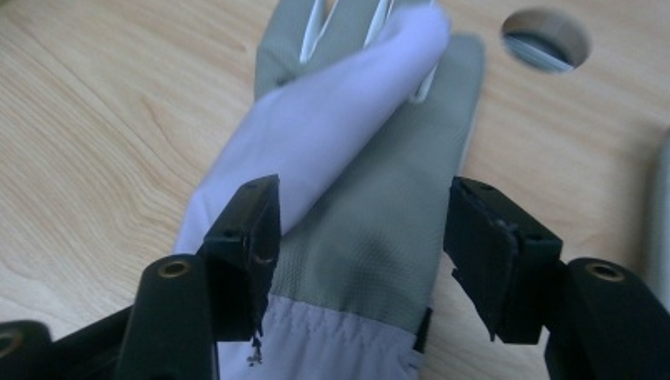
lens-to-spot at (577, 304) distance: 6.2cm.
the spot at (187, 294) z distance from camera: 6.0cm.
the spot at (195, 130)/the spot at (459, 305) closer to camera: The spot at (459, 305).
